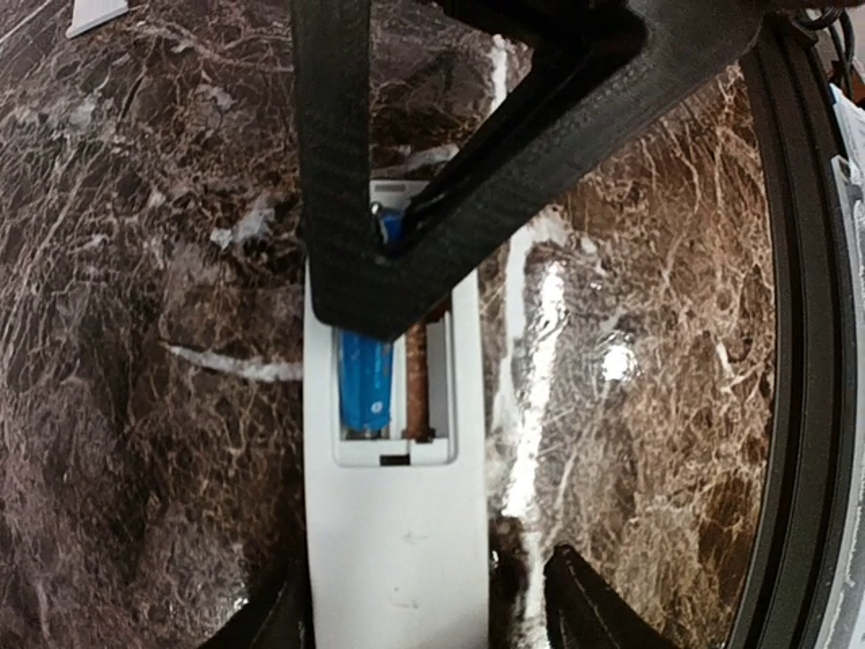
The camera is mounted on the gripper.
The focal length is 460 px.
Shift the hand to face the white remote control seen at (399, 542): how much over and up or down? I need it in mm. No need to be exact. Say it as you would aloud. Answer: left seven millimetres and up seventeen millimetres
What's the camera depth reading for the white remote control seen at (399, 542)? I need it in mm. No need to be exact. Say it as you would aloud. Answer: eighty-one millimetres
